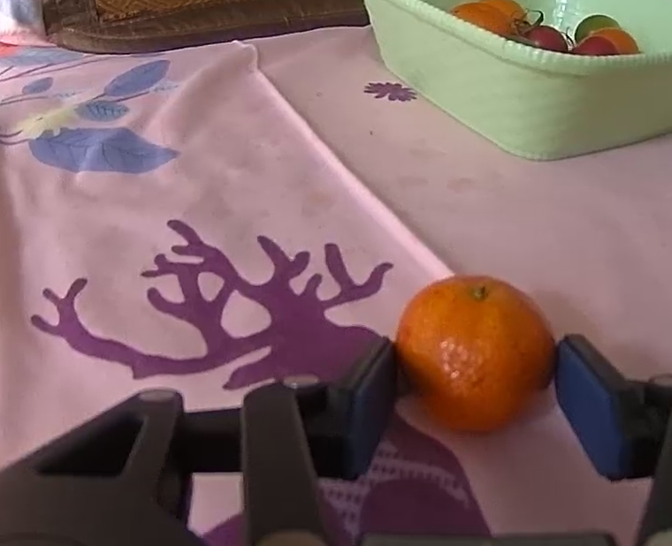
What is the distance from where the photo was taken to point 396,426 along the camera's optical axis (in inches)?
6.38

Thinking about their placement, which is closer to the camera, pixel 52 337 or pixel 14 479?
pixel 14 479

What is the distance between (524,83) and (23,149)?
20.8 cm

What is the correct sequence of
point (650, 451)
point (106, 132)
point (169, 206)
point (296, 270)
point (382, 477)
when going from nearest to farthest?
point (650, 451)
point (382, 477)
point (296, 270)
point (169, 206)
point (106, 132)

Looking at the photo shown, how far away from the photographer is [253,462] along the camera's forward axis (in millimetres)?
83

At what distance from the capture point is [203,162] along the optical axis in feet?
0.832

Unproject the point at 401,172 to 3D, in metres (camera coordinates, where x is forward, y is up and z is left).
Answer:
(0.253, 0.039, -0.025)

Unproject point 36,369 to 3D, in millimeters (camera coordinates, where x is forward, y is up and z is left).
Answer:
(170, -28, 85)

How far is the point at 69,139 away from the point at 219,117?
0.224ft

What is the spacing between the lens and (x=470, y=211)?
0.769 ft

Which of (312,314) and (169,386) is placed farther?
(312,314)

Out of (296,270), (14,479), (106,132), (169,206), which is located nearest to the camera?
(14,479)

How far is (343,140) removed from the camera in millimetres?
271

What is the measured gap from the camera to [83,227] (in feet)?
0.716

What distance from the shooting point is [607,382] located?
112 mm

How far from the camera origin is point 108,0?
15.72 inches

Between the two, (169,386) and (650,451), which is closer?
(650,451)

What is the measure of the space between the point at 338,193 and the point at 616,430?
15.7 centimetres

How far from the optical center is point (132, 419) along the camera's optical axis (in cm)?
9.5

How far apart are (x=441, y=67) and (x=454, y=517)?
0.655 feet

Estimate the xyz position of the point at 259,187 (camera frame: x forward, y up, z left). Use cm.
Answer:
(24.1, 3.1, 2.9)

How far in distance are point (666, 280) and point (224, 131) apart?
0.185 meters
